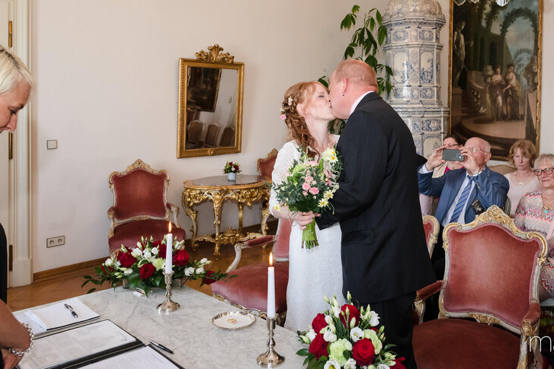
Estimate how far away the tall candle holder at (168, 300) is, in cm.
221.1
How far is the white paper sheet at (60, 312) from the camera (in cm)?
210.5
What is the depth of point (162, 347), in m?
1.824
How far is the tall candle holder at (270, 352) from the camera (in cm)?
173.7
